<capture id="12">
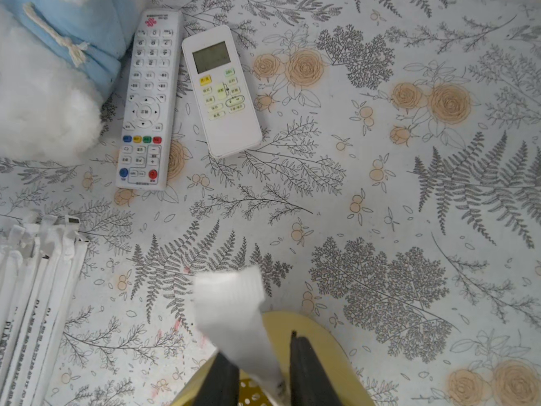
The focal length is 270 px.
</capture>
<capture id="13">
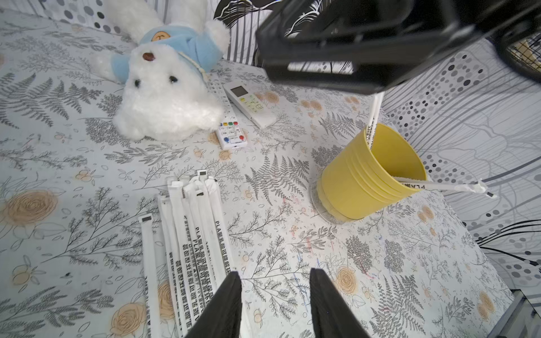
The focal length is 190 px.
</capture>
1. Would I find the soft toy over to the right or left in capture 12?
left
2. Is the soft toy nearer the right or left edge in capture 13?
left
